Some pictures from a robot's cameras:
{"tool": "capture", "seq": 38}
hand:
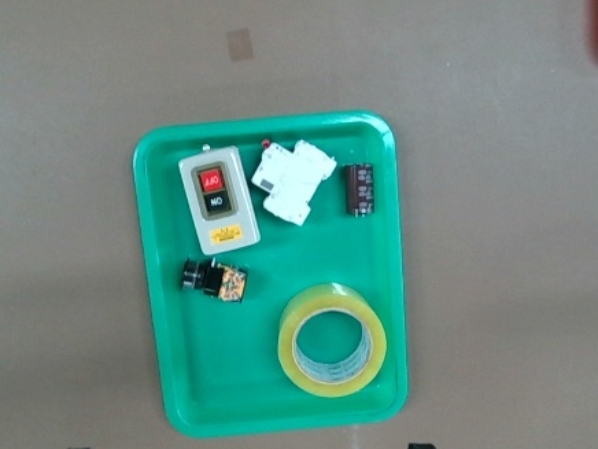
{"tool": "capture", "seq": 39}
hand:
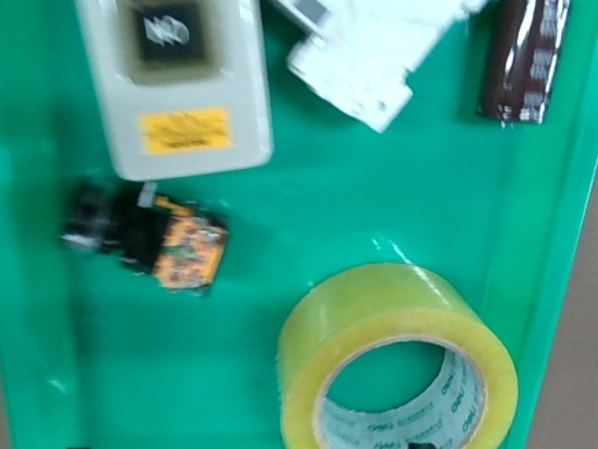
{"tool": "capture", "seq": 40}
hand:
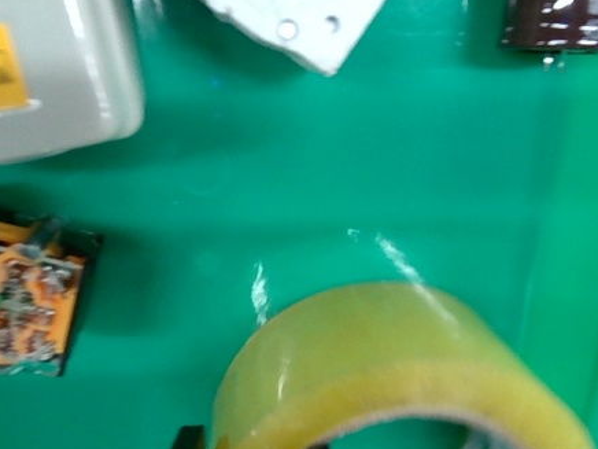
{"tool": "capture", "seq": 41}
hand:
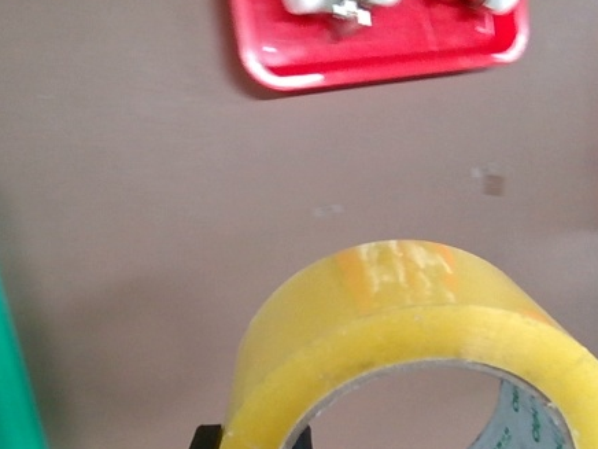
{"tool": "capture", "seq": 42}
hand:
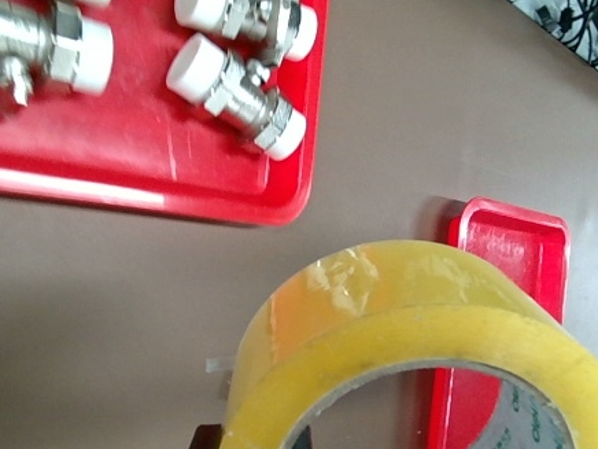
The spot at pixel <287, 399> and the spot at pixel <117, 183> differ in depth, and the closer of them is the spot at pixel <287, 399>.
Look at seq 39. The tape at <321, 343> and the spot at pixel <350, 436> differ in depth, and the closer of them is the tape at <321, 343>.
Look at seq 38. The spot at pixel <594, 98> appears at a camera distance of 58 centimetres.
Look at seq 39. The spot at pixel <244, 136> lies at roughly 19 centimetres from the camera.
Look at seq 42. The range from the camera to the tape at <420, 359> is 13 centimetres.
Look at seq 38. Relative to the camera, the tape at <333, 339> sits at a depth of 59 centimetres.
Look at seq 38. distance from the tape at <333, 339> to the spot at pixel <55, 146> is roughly 36 centimetres
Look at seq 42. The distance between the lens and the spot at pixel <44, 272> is 34 centimetres.
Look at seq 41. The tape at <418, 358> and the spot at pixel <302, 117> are 42 centimetres apart.
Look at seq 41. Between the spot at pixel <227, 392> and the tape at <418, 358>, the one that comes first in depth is the tape at <418, 358>.
